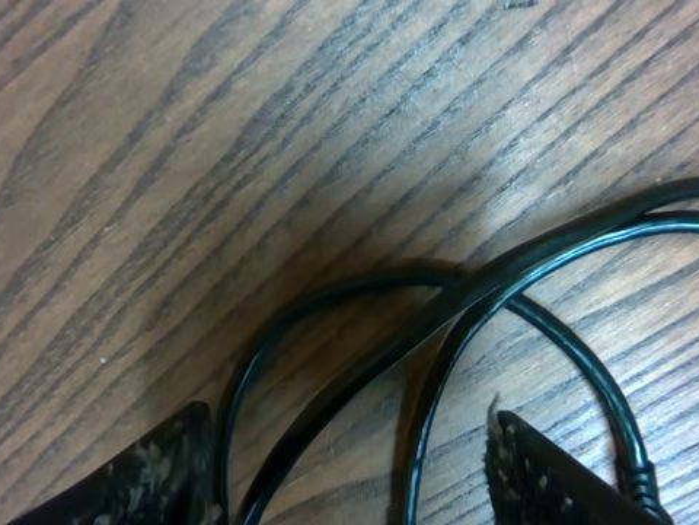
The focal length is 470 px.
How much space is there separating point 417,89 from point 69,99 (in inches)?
3.27

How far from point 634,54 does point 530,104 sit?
24mm

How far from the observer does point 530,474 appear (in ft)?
0.240

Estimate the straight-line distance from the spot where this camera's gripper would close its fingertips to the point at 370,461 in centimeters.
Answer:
3.0

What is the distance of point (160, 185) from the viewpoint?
115 millimetres

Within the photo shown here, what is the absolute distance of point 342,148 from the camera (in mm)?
110

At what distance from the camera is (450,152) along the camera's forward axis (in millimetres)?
108

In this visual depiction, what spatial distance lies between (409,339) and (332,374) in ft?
0.070

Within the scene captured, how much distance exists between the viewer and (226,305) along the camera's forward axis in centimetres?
11.7

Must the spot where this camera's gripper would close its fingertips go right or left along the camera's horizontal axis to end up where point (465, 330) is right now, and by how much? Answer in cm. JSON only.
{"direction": "right", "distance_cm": 2.7}

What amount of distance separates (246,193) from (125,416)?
6.7cm

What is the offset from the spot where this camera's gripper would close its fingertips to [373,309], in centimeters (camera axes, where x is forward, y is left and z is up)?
(1.9, -0.5, 2.3)

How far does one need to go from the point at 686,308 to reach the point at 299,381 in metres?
0.094

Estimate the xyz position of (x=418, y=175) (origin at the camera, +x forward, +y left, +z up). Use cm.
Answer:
(10.9, -1.6, 2.0)

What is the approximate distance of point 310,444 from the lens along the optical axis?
0.121 meters

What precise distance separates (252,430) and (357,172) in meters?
0.070

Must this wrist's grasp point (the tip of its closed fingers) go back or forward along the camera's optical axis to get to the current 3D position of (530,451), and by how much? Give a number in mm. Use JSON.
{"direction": "back", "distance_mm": 22}

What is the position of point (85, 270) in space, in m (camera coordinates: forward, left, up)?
(0.119, 0.066, -0.002)

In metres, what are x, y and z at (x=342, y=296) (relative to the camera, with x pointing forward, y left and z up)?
(0.114, 0.002, -0.008)

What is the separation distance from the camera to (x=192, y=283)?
0.117m

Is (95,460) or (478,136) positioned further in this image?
(95,460)

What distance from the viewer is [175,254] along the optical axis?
0.117 m

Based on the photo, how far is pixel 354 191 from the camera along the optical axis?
111 mm
